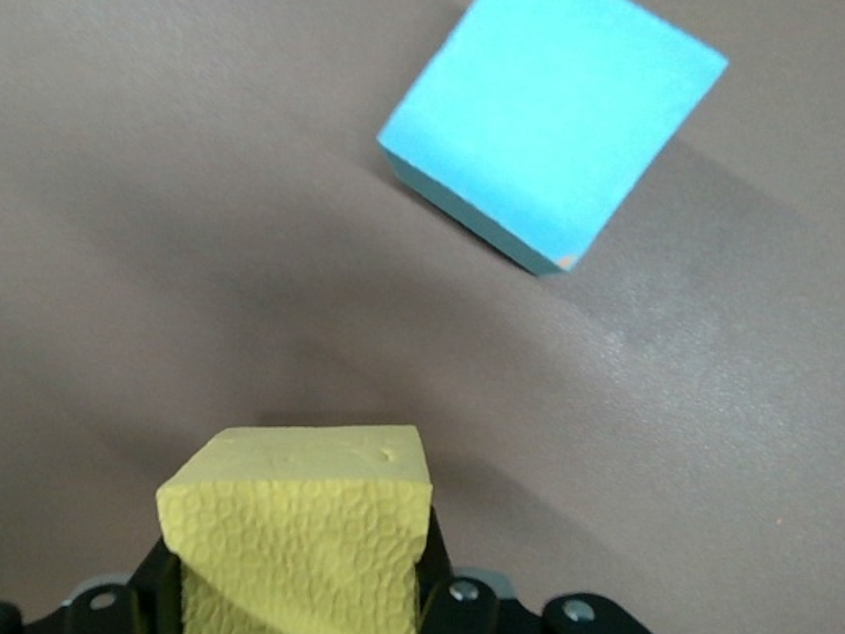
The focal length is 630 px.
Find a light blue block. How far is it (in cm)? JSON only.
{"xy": [529, 127], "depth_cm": 15.4}
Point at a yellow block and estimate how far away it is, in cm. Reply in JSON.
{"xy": [295, 527], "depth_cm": 12.7}
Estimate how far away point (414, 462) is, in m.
0.14
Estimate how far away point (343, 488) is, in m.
0.13
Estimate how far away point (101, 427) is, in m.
0.24
